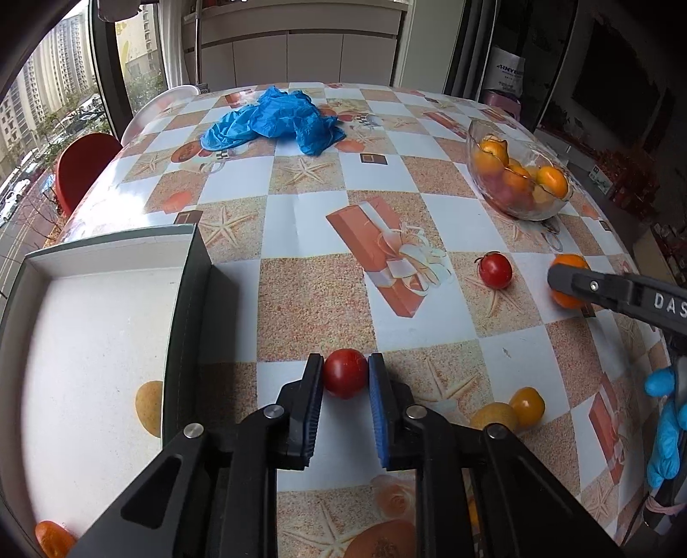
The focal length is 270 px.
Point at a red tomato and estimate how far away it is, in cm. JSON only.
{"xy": [345, 379], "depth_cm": 10.8}
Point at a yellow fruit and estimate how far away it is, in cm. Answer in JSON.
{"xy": [149, 408], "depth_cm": 8.5}
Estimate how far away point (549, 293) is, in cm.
16.6
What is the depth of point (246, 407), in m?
0.113
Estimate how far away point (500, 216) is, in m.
0.209
